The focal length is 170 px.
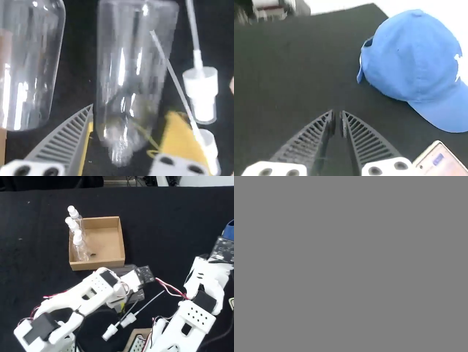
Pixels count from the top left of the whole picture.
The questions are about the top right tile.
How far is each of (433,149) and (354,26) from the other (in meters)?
0.300

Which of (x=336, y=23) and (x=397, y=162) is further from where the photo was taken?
(x=336, y=23)

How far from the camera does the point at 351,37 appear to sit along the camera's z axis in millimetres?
374

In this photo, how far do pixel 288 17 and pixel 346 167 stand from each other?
341 millimetres

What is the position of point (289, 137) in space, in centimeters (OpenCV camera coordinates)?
(-8.8, 7.6, 24.5)

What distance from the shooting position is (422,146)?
0.268 m

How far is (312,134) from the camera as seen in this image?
10.2cm

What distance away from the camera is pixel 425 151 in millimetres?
259

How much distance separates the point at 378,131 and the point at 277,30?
29.1 cm

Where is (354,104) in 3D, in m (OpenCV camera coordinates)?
(0.010, 0.031, 0.289)

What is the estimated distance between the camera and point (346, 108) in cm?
28.2

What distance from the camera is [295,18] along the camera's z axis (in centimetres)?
38.7

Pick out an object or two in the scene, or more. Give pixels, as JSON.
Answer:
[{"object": "blue cap", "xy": [420, 62]}]

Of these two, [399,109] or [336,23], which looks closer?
[399,109]

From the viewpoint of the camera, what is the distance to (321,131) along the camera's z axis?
0.105 metres

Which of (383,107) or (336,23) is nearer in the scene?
(383,107)

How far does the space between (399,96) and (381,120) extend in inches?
2.07

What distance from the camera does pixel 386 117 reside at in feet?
0.935
